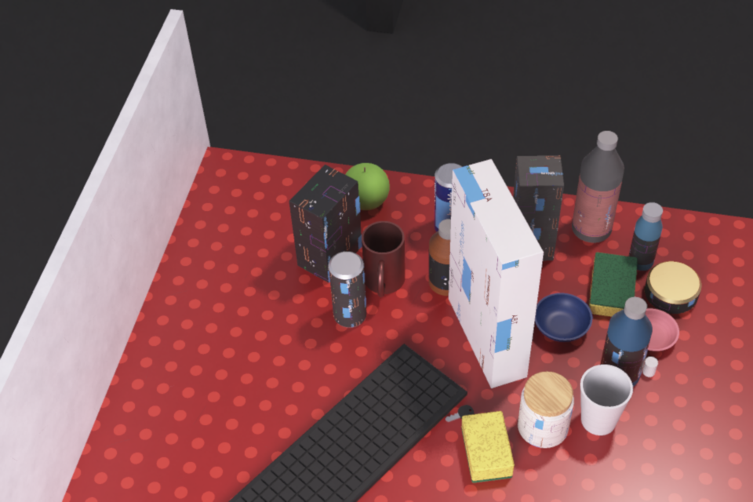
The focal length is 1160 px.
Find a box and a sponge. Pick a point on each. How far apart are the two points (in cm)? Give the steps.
Box: at (540, 198), depth ≈ 178.7 cm
Sponge: at (487, 447), depth ≈ 165.3 cm
Offset across the image ≈ 37.4 cm
Depth offset = 178.7 - 165.3 = 13.4 cm
Distance = sqrt(offset across the image^2 + depth offset^2) = sqrt(37.4^2 + 13.4^2) = 39.7 cm
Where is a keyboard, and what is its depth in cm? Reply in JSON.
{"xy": [360, 434], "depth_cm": 169.9}
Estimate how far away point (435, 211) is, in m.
1.912
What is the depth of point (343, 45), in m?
3.273
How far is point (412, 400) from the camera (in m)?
1.730
